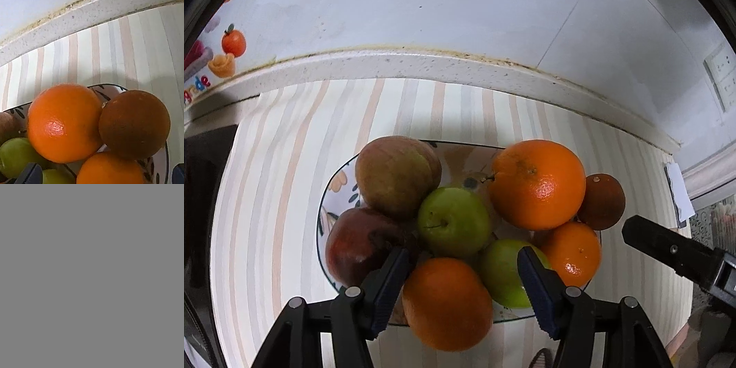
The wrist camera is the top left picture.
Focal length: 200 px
For the dark brownish orange at pixel column 134, row 124, the width is 2.1 inches.
Seen from the camera, the dark brownish orange at pixel column 134, row 124 lies at a depth of 5.5 inches.
From the dark brownish orange at pixel column 134, row 124 to the patterned plate at pixel column 157, row 178 it is 2.5 inches.
Measured from the camera, the patterned plate at pixel column 157, row 178 is 6.7 inches away.
